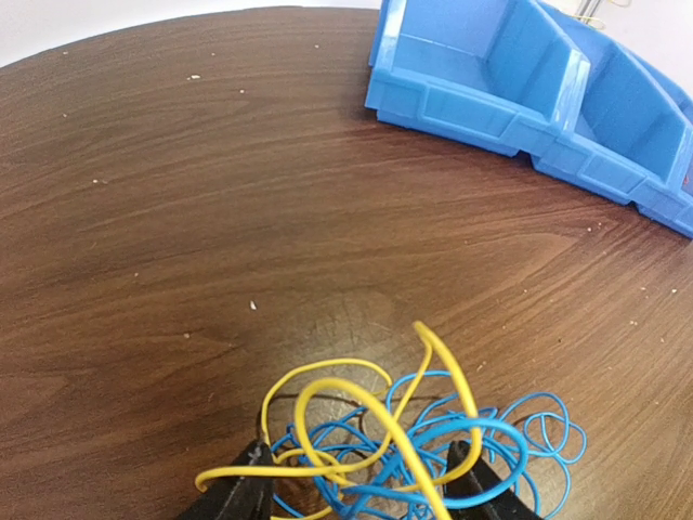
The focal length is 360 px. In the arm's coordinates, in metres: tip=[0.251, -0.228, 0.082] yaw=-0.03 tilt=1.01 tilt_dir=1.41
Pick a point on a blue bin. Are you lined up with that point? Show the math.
Blue bin: pixel (487, 75)
Spot straight below the gripper: (327, 467)
Gap right in the image ~ 0.166 m
Gap up in the image ~ 0.390 m
Image right, in the arm's axes = (cos(yaw), sin(yaw)) = (cos(-0.03), sin(-0.03)) = (1.000, -0.030)
Image up, in the arm's axes = (-sin(yaw), cos(yaw)) = (0.030, 1.000)
Move = gap right * image right + gap up * image up = 0.166 * (1.000, -0.030) + 0.390 * (0.030, 1.000) = (0.178, 0.385) m
Goal = tip + move = (0.251, -0.228) + (0.178, 0.385) = (0.429, 0.157) m
Length of the move = sqrt(0.178**2 + 0.385**2) = 0.424 m
Lined up (within 0.02 m)? 0.424 >= 0.02, so no
